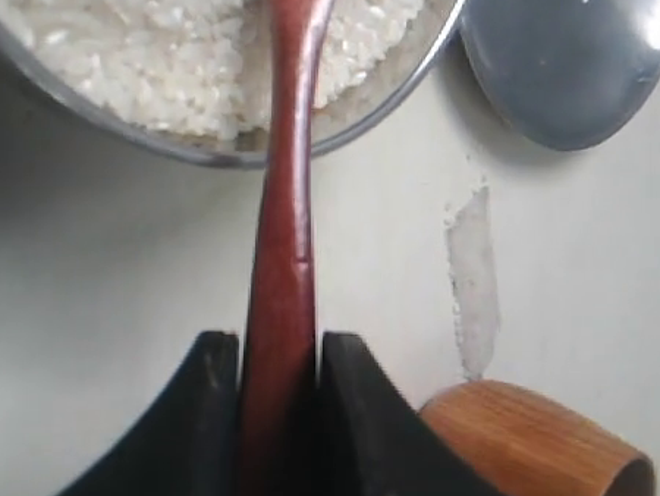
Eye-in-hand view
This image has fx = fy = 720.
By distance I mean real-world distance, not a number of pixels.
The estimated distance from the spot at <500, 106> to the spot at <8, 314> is 0.196 m.
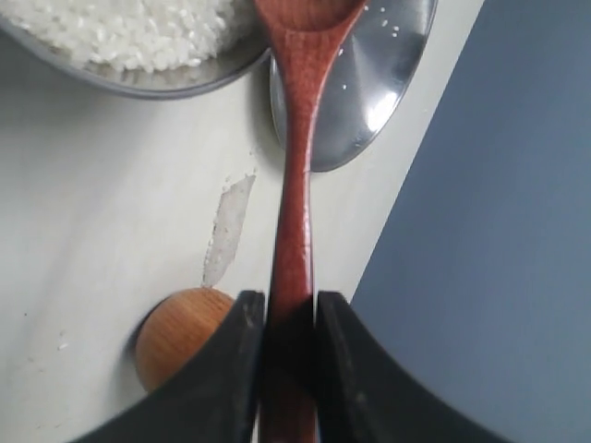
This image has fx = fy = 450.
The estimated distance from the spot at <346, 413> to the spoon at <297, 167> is 0.058 m.
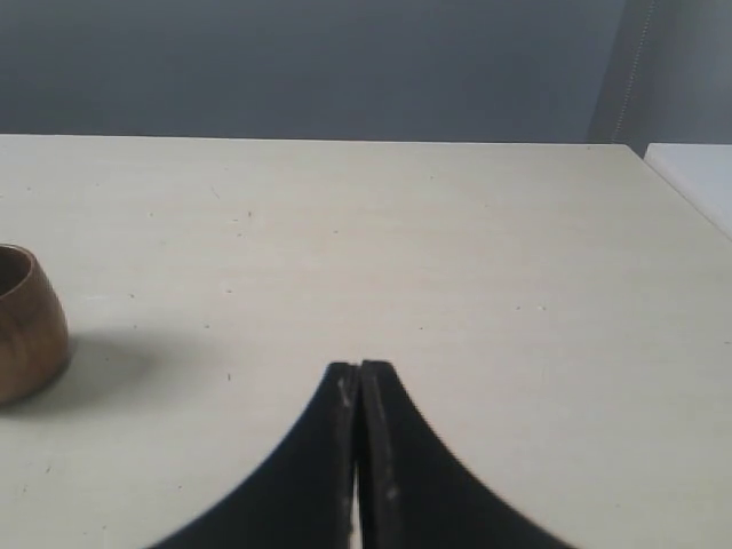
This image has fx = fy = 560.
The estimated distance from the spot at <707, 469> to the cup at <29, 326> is 0.379 m.
